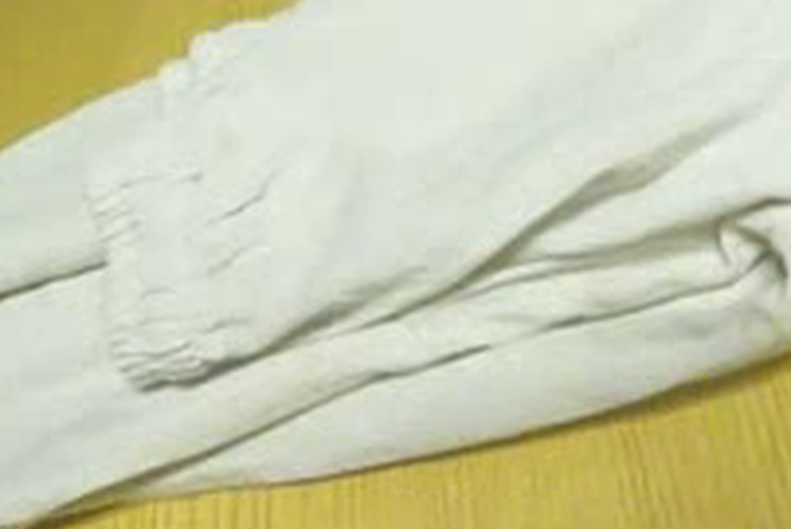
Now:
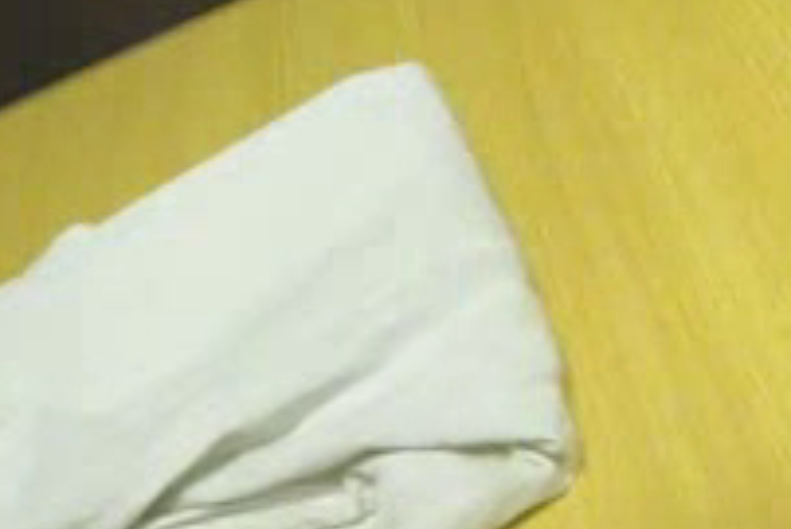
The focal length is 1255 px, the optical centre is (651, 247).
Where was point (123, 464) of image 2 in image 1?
[458, 207]
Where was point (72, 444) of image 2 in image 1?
[391, 183]
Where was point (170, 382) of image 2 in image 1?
[514, 114]
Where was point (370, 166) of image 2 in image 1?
out of view
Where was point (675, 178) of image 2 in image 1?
out of view
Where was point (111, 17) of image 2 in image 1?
out of view
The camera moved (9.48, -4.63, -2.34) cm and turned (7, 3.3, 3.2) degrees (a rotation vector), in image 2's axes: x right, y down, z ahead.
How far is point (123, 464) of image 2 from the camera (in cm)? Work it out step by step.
In image 1: (458, 207)
Lens distortion: too large to triangulate
Depth ≈ 36.5 cm
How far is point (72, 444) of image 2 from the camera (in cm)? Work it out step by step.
In image 1: (391, 183)
Lens distortion: too large to triangulate
Depth ≈ 38.0 cm
